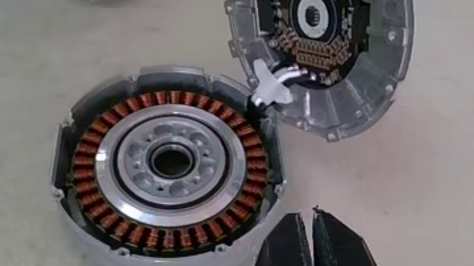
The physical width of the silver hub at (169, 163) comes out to 57 mm.
